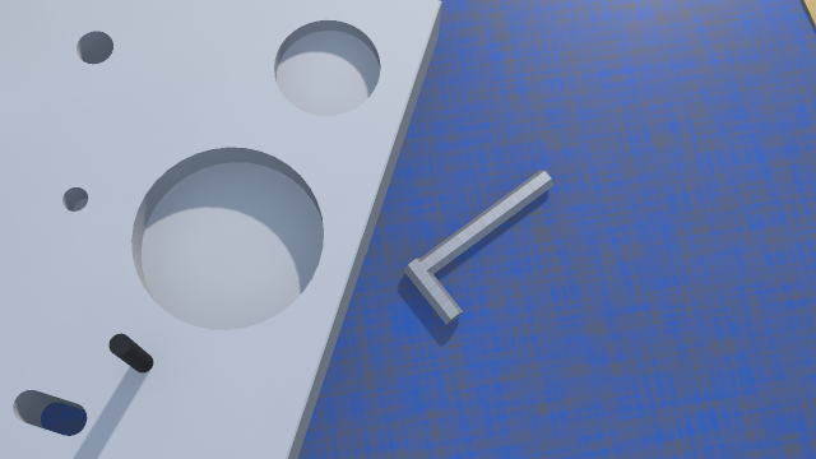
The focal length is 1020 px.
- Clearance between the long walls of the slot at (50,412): 0.8 centimetres
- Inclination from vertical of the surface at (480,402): 90°
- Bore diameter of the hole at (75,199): 0.7 centimetres
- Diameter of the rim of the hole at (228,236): 4.9 centimetres
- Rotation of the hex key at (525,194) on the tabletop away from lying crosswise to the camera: 37°
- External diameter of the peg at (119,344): 0.5 centimetres
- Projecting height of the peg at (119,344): 2.3 centimetres
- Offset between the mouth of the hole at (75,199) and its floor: 0.9 centimetres
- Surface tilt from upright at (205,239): 90°
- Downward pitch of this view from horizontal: 72°
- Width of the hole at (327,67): 2.9 centimetres
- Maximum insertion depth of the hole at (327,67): 0.6 centimetres
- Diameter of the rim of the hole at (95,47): 1.0 centimetres
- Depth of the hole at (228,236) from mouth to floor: 1.1 centimetres
